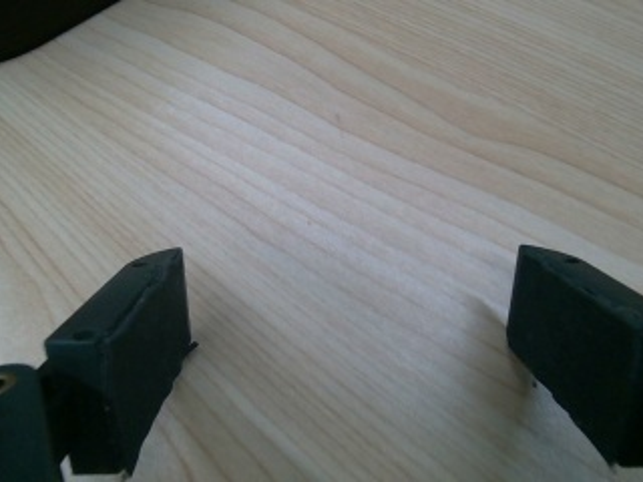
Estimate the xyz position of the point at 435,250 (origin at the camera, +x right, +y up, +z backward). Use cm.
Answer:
(3.0, -0.2, -11.6)

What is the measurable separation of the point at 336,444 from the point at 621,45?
16.9 centimetres

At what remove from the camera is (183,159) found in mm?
129

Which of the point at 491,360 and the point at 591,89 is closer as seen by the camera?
the point at 491,360

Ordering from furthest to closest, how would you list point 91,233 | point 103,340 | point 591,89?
point 591,89
point 91,233
point 103,340

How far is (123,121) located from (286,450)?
108mm

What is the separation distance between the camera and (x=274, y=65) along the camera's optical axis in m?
0.150

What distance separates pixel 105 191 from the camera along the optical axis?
0.123 metres

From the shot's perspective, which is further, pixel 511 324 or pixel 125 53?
pixel 125 53

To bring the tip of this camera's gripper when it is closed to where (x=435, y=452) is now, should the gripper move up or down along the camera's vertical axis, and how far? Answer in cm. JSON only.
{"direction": "down", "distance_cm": 3.8}

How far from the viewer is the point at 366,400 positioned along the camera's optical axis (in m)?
0.097

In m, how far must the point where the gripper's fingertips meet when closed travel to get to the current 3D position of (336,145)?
0.041

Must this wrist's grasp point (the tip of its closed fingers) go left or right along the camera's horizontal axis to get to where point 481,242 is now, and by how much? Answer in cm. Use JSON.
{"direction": "right", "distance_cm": 3.6}

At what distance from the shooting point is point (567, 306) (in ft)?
0.239

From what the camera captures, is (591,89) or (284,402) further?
(591,89)

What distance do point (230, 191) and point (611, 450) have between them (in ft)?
0.332

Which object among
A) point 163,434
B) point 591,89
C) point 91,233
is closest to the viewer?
point 163,434

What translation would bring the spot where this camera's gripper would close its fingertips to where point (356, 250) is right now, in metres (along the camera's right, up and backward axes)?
(0.003, 0.004, -0.003)

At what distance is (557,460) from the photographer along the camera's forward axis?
0.092 m

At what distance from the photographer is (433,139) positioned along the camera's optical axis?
13.4cm

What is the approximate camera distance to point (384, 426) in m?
0.095

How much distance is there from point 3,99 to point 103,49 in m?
0.037

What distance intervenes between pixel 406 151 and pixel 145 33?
0.345 ft

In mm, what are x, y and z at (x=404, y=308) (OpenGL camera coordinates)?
(20, -17, -108)

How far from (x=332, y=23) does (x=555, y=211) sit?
0.103 meters

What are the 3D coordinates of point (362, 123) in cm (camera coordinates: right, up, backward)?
(1.3, 3.7, -13.7)

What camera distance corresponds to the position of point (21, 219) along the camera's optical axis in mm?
118
